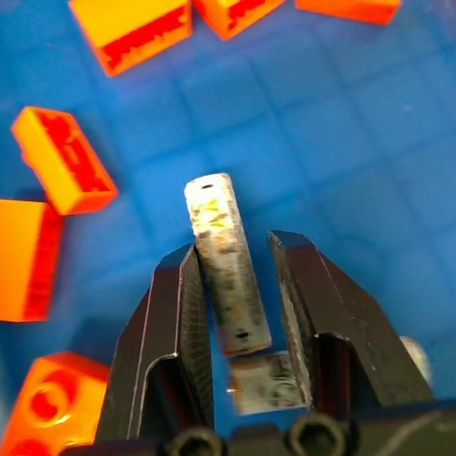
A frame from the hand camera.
For the battery at 222,247, the width is 1.3 centimeters.
Judging from the image, the battery at 222,247 is about 5.0 centimeters long.
Seen from the camera, the battery at 222,247 lies at a depth of 10.3 centimeters.
